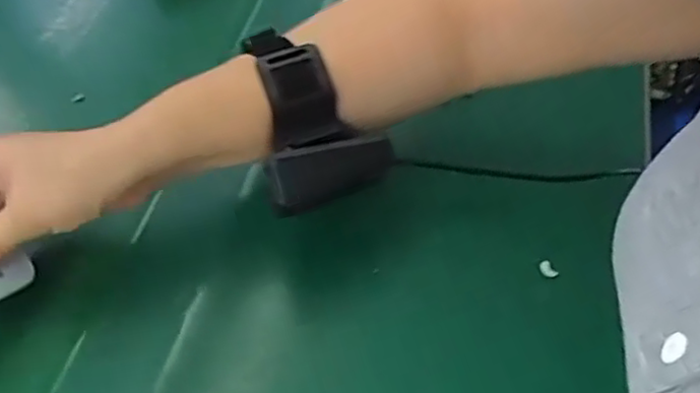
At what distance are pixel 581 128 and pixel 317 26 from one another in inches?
6.87

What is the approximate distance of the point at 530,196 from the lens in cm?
40.3

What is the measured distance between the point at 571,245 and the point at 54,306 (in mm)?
306

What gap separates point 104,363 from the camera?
0.382 metres

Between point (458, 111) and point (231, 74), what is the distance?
5.61 inches

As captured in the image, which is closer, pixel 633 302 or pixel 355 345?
pixel 633 302

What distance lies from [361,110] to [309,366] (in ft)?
0.466

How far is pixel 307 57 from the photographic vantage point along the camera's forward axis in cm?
34.7

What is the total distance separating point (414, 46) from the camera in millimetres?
350

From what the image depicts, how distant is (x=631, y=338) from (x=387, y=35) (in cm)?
18.7

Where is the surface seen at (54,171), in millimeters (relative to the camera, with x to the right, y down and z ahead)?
(-144, -12, 318)

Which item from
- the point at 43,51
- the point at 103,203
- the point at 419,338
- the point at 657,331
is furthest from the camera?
the point at 43,51

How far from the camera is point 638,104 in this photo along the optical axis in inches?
15.89

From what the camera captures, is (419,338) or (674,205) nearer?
(674,205)

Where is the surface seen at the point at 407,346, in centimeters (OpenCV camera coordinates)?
(3.1, 8.2, 37.0)

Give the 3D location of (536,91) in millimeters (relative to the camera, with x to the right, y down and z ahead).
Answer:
(111, -63, 401)

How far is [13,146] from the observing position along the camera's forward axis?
325mm

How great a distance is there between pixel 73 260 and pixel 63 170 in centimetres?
10.1

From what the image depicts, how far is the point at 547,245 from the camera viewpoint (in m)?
0.398

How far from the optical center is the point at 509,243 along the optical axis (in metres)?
0.400

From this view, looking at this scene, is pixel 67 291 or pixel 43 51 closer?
pixel 67 291

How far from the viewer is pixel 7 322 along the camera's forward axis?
0.381m

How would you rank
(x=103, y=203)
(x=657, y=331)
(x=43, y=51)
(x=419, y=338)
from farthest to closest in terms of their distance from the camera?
(x=43, y=51) → (x=419, y=338) → (x=103, y=203) → (x=657, y=331)
